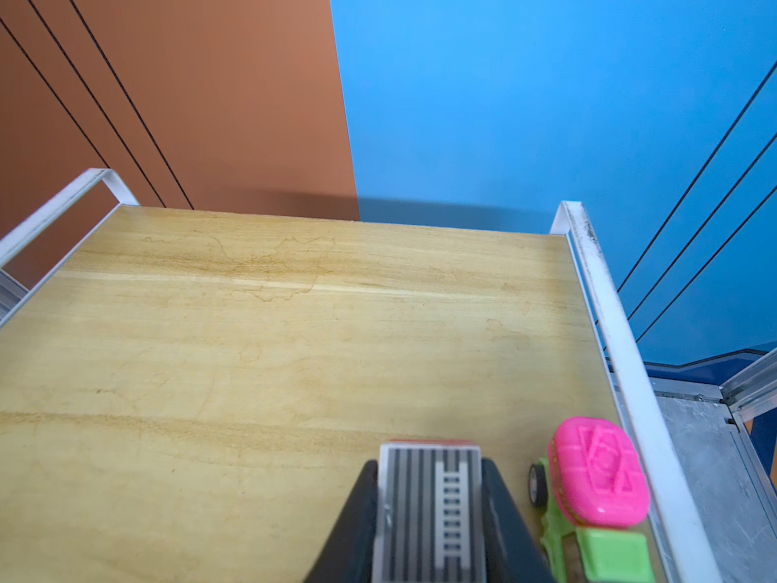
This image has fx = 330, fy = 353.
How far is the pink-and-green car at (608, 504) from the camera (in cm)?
10.2
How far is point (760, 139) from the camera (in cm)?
27.4
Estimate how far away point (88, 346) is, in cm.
15.5
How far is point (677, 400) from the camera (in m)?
0.507
